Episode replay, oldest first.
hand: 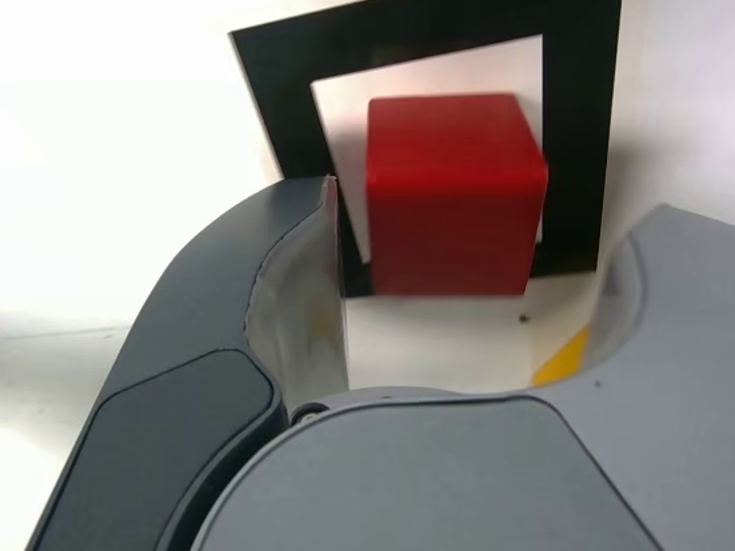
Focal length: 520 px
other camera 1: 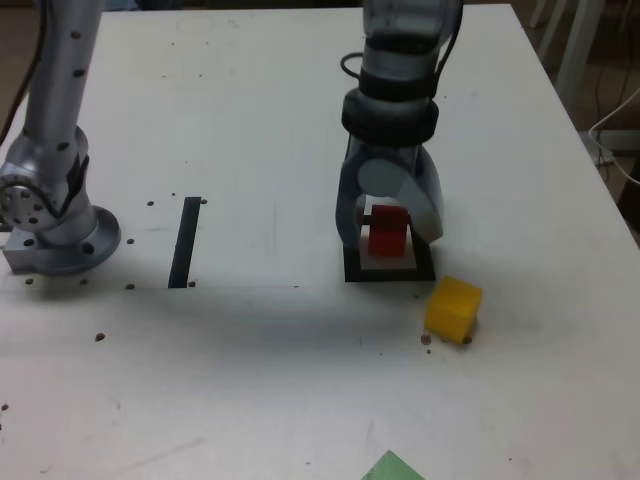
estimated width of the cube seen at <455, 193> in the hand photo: 4 centimeters
